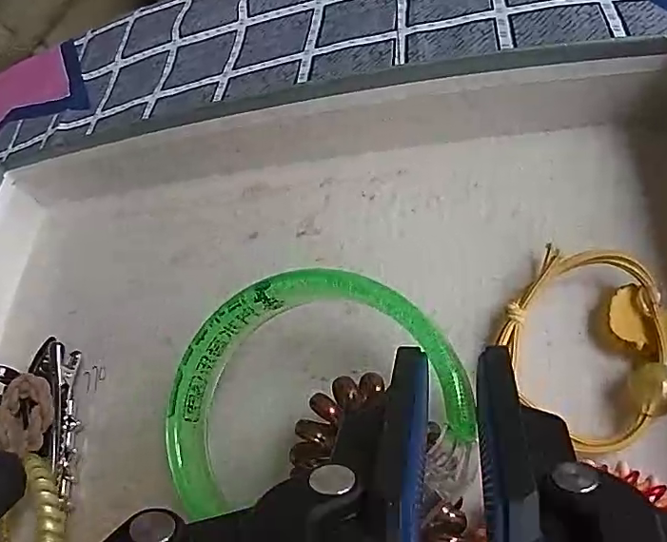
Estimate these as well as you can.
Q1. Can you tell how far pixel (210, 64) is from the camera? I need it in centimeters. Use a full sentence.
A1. Pixel (210, 64) sits 27.4 cm from the camera.

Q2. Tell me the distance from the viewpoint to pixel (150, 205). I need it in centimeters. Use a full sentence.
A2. The depth of pixel (150, 205) is 23.3 cm.

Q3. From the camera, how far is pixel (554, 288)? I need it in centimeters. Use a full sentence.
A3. In this image, the depth of pixel (554, 288) is roughly 15.2 cm.

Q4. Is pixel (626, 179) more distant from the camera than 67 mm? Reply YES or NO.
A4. YES.

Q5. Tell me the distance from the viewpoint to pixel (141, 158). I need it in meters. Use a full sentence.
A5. Pixel (141, 158) sits 0.222 m from the camera.

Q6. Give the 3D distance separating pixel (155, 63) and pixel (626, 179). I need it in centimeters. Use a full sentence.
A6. A straight line from pixel (155, 63) to pixel (626, 179) would be 24.8 cm long.

